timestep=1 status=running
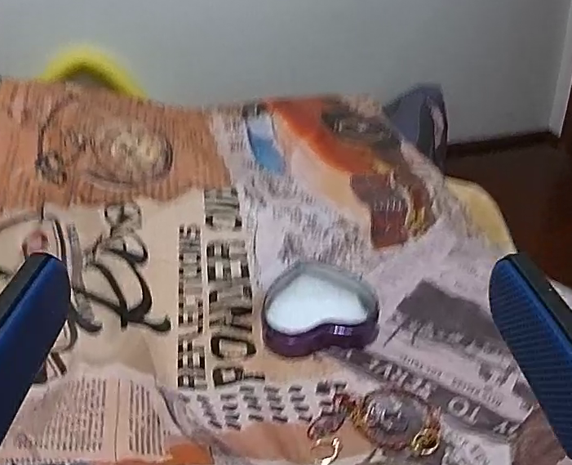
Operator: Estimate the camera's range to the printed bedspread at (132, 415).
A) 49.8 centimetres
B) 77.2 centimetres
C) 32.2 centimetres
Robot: C) 32.2 centimetres
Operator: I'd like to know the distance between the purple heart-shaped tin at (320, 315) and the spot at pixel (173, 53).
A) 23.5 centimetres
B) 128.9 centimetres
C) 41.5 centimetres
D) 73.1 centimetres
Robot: B) 128.9 centimetres
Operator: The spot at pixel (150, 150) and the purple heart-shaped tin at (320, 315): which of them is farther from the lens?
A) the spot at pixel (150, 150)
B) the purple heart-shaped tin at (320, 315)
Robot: A) the spot at pixel (150, 150)
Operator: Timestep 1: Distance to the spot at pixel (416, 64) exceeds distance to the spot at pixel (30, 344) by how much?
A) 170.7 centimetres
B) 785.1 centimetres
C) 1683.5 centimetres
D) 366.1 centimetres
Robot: A) 170.7 centimetres
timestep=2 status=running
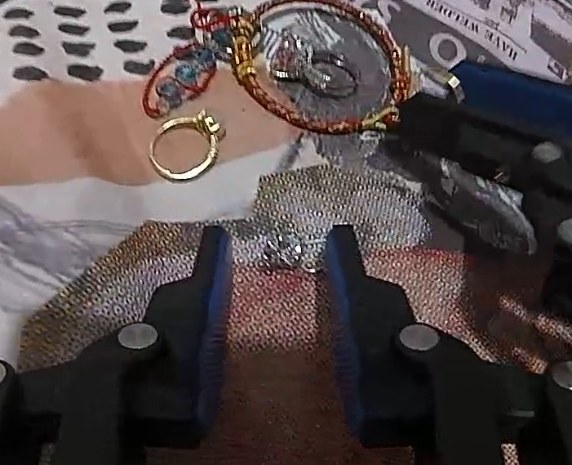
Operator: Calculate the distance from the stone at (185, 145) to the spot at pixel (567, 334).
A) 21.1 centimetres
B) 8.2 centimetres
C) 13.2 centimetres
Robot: C) 13.2 centimetres
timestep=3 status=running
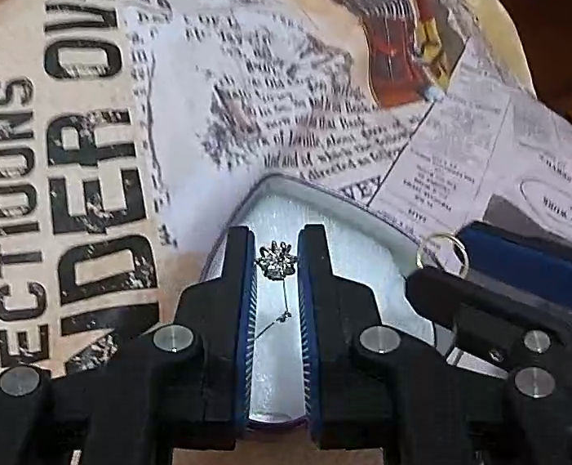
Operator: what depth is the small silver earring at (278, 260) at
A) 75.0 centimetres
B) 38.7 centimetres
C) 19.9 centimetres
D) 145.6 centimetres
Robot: C) 19.9 centimetres
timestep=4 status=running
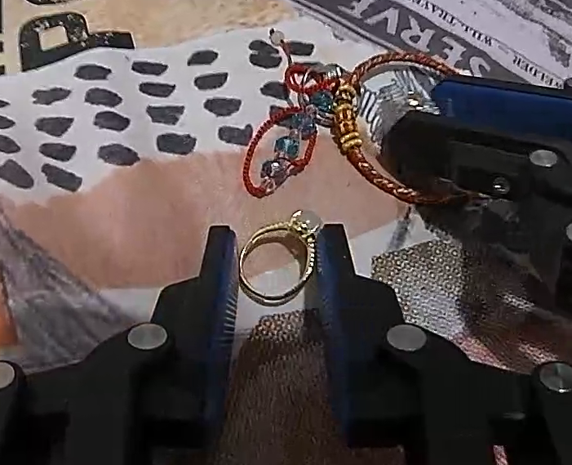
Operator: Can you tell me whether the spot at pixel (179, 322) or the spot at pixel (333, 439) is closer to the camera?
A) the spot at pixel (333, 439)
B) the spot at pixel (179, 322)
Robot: B) the spot at pixel (179, 322)
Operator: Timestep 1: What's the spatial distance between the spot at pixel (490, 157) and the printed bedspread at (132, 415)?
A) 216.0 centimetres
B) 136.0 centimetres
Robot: A) 216.0 centimetres
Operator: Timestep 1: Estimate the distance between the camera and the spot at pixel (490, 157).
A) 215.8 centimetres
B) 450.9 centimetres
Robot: A) 215.8 centimetres
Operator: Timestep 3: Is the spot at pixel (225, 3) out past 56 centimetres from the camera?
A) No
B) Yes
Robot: A) No
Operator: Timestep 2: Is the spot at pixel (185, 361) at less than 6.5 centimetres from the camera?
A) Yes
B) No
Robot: B) No
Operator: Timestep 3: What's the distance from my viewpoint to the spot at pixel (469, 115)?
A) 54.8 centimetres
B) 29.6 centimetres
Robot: B) 29.6 centimetres
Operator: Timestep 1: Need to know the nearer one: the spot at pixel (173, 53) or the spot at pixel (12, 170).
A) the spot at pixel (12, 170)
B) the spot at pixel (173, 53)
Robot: A) the spot at pixel (12, 170)
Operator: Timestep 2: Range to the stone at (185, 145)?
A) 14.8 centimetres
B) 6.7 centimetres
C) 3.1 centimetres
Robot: A) 14.8 centimetres
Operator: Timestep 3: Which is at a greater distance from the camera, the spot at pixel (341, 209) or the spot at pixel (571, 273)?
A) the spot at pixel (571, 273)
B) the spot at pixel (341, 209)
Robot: B) the spot at pixel (341, 209)
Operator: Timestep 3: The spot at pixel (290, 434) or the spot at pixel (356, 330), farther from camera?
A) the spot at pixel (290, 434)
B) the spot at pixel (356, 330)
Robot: A) the spot at pixel (290, 434)
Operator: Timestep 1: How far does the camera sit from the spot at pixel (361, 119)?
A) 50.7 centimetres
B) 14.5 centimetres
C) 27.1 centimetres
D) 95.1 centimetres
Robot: D) 95.1 centimetres
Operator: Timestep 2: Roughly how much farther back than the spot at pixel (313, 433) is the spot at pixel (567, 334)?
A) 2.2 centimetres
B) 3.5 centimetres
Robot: A) 2.2 centimetres
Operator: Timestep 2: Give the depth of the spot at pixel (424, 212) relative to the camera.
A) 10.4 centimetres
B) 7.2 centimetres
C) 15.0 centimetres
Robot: C) 15.0 centimetres
